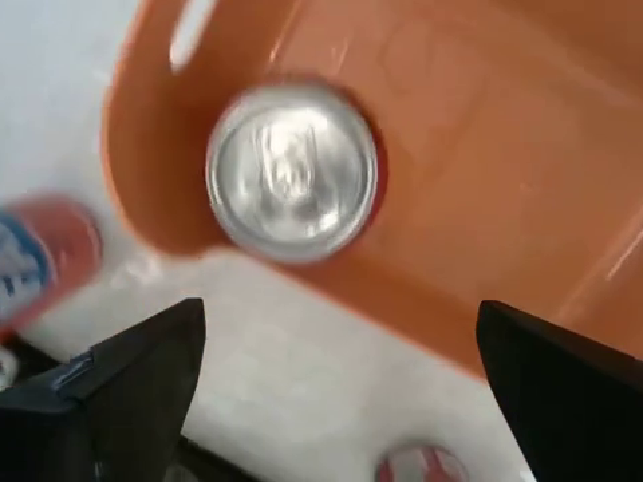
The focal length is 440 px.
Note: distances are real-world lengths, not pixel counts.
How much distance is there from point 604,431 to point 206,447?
0.998ft

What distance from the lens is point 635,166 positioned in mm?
262

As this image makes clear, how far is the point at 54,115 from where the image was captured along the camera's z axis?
0.257m

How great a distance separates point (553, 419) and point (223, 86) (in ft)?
0.651

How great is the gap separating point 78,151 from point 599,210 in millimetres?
320

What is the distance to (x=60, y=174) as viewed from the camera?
0.266 m

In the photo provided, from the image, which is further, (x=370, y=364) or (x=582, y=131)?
(x=370, y=364)

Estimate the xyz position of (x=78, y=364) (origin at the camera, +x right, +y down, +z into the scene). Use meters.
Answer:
(-0.040, 0.020, 0.067)

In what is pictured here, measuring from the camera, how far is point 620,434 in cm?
6.6

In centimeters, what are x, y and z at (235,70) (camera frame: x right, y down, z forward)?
(-4.5, -8.9, 22.2)

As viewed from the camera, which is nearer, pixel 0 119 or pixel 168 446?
pixel 168 446

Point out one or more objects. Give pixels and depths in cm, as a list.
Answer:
- red soda can (291, 166): 14.4 cm

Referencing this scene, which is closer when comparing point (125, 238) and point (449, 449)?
point (125, 238)

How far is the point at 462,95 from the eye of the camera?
0.832ft

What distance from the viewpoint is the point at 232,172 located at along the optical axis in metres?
0.144

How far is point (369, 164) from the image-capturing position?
0.471 ft

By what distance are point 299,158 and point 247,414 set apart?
228 mm

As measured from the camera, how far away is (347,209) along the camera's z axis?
0.476ft
